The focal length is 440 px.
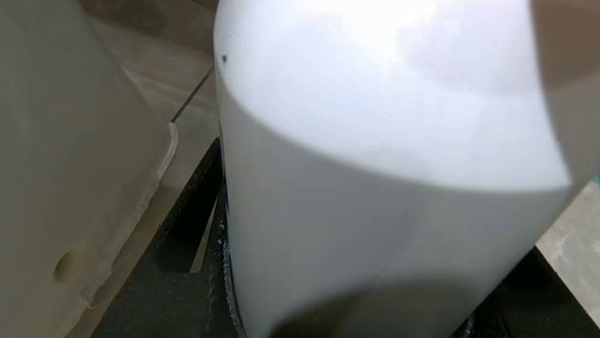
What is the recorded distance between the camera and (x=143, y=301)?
0.07 metres

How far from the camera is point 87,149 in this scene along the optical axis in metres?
0.23

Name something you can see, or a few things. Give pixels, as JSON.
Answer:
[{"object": "cleaner bottle", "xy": [395, 128]}]

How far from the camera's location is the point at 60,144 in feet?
0.70

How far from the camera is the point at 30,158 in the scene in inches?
7.72
